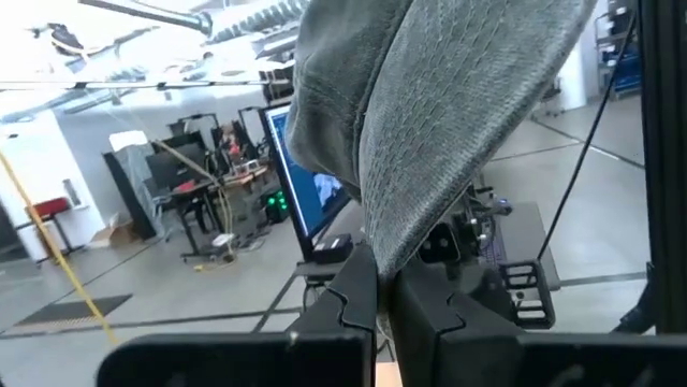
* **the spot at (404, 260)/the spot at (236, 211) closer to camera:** the spot at (404, 260)
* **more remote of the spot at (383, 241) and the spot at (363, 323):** the spot at (383, 241)
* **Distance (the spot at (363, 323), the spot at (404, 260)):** 3.1 cm
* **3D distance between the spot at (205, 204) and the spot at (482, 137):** 482.4 cm
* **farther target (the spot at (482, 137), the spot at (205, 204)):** the spot at (205, 204)
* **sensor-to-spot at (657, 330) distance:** 51.9 cm
